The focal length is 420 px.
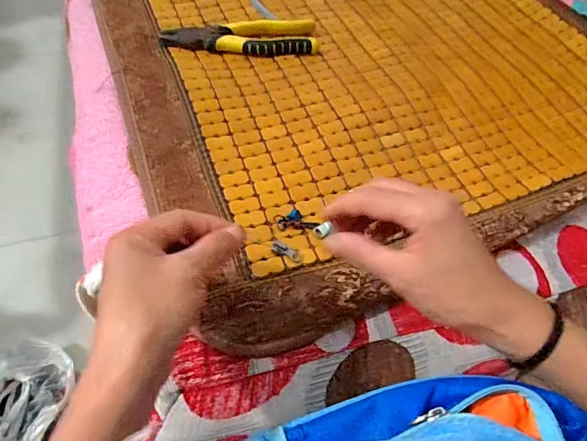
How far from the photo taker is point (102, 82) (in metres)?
0.48

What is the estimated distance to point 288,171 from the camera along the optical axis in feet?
1.38

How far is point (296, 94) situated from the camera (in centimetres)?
48.5

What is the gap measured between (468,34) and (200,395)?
560 mm

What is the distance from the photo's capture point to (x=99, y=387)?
19.7 cm

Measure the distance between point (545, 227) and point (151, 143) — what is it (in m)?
0.40

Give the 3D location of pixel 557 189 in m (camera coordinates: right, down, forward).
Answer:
(0.267, -0.032, 0.431)

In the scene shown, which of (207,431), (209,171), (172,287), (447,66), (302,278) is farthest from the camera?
(447,66)

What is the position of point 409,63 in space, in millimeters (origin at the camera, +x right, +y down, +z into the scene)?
(144, -194, 526)

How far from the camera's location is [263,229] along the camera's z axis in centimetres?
38.1

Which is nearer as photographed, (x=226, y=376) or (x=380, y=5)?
(x=226, y=376)

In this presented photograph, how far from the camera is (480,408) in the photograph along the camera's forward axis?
0.725 feet

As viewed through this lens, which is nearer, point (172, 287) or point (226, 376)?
point (172, 287)

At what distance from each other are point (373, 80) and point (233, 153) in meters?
0.20

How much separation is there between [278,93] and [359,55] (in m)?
0.13

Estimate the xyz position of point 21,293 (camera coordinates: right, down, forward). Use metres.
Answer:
(-0.522, 0.141, 0.814)

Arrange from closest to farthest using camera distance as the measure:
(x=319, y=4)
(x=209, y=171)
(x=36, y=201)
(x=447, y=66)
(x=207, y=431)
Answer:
(x=207, y=431) < (x=209, y=171) < (x=447, y=66) < (x=319, y=4) < (x=36, y=201)

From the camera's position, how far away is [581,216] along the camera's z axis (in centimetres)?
43.7

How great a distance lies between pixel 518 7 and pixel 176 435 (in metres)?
0.70

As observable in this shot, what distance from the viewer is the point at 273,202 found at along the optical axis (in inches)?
15.71

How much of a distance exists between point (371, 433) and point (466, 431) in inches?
2.85

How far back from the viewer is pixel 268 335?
33.1 centimetres

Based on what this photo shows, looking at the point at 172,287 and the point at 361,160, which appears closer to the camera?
the point at 172,287
